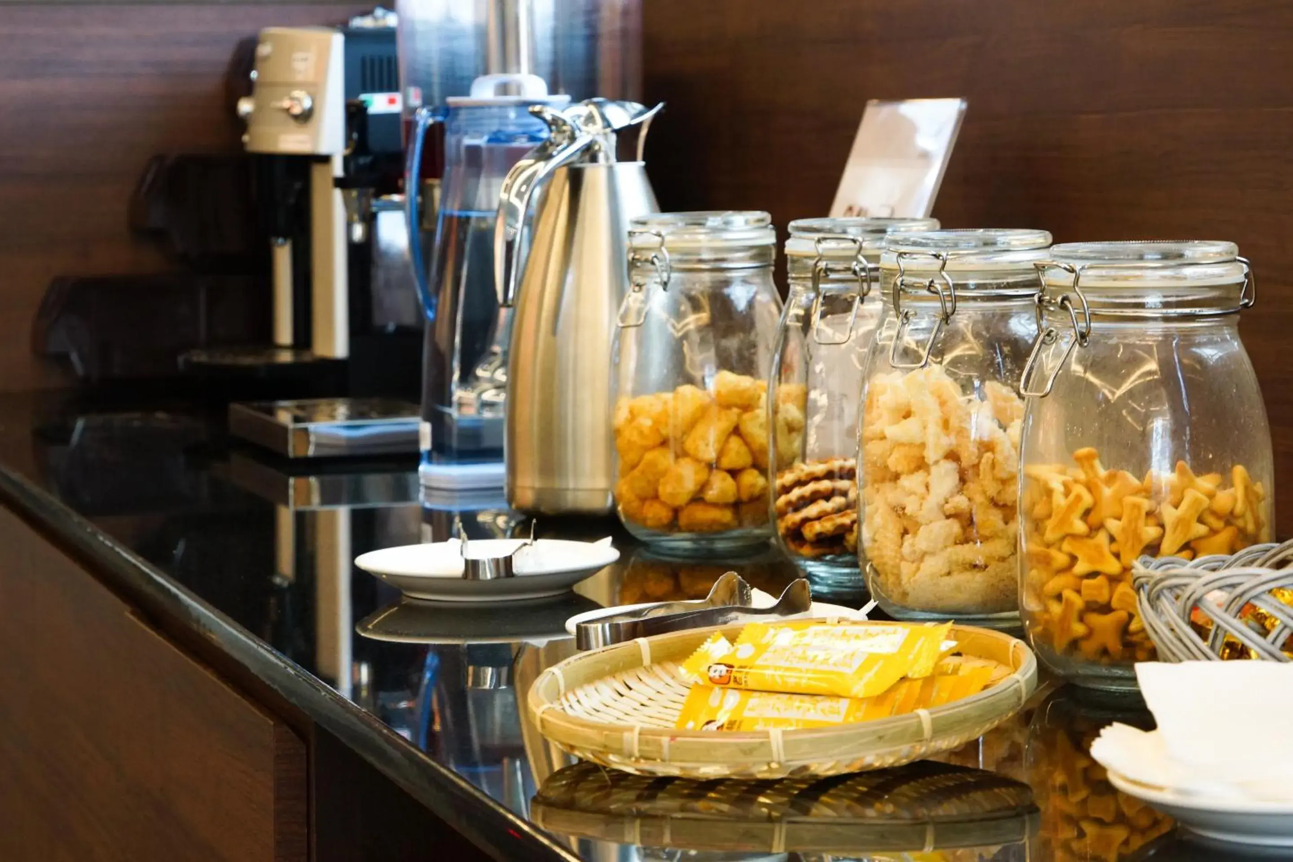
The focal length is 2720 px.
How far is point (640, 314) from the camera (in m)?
1.711
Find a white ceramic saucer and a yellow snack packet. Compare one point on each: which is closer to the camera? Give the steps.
White ceramic saucer: pixel (453, 587), depth: about 157.2 cm
Yellow snack packet: pixel (824, 706), depth: about 120.6 cm
Comparison: 120.6 < 157.2
Closer to the camera: yellow snack packet
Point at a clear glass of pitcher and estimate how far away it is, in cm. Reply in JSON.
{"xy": [469, 277], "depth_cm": 202.4}
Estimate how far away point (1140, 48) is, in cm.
176.5
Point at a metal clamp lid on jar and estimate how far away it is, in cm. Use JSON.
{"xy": [1120, 283], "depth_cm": 128.9}
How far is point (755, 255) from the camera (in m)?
1.690
